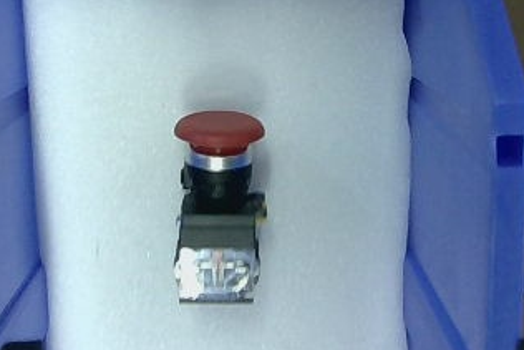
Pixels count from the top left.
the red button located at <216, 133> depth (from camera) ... 316 mm
